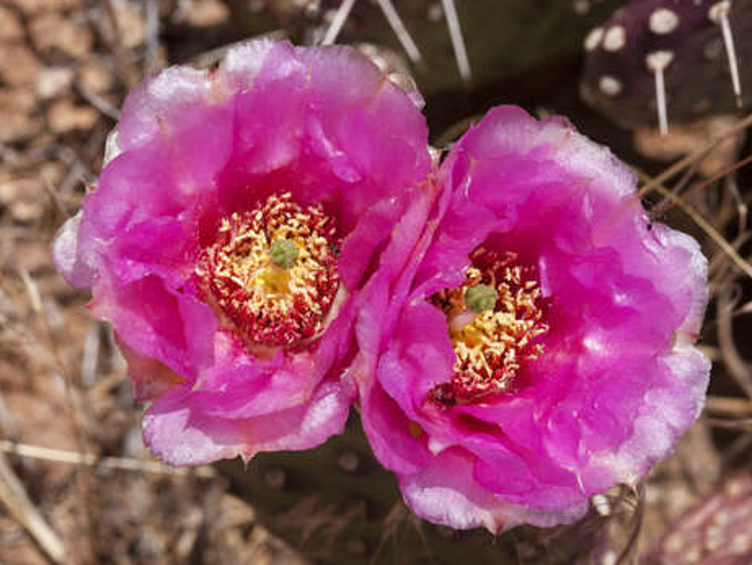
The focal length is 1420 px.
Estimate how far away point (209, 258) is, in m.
0.253
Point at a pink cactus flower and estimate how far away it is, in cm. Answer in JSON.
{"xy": [532, 335], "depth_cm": 25.3}
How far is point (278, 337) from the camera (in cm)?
25.0
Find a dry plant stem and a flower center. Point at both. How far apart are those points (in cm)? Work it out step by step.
Dry plant stem: at (749, 268), depth ≈ 29.9 cm
Flower center: at (273, 271), depth ≈ 25.5 cm
Difference in the image plane ≈ 9.6 cm
Depth difference = 29.9 - 25.5 = 4.4 cm
Distance = sqrt(difference in the image plane^2 + depth difference^2) = sqrt(9.6^2 + 4.4^2) = 10.6 cm
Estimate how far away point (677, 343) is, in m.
0.239
